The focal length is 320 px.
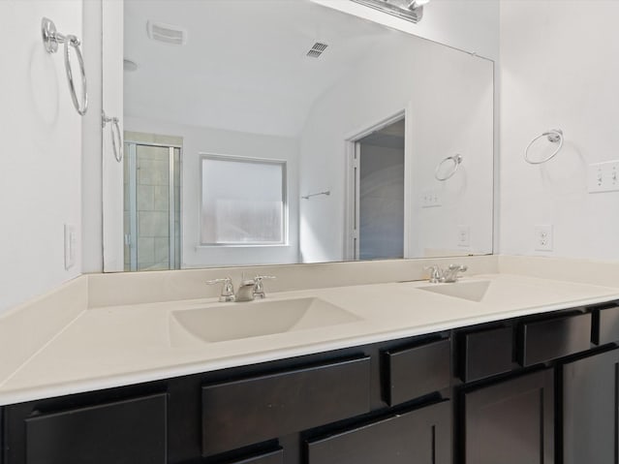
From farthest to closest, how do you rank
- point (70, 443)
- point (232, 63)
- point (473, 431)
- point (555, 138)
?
point (555, 138) → point (232, 63) → point (473, 431) → point (70, 443)

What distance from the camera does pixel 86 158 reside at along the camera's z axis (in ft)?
3.27

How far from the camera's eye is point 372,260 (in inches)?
55.0

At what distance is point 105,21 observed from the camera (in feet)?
3.36

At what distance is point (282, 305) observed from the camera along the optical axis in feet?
3.45

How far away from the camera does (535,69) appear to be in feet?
5.04

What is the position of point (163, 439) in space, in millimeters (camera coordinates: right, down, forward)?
(-246, 349, 534)

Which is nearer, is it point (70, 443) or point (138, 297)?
point (70, 443)

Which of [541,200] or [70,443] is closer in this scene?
[70,443]

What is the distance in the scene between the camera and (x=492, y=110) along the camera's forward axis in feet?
5.64

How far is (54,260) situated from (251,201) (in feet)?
2.10

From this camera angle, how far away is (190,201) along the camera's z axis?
1.13 metres

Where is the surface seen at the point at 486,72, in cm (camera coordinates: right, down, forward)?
(96, -86, 171)

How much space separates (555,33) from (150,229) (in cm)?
192

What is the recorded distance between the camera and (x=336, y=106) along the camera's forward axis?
4.54 ft

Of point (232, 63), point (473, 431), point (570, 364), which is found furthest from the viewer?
point (232, 63)

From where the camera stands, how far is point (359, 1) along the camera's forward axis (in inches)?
54.4

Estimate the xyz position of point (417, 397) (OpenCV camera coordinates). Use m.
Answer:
(0.27, 0.41, 0.78)

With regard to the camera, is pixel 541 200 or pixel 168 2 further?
pixel 541 200

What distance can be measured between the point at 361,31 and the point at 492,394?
1456 mm

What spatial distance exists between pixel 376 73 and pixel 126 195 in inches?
45.5

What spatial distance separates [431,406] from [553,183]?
48.6 inches

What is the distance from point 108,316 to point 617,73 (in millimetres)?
1974
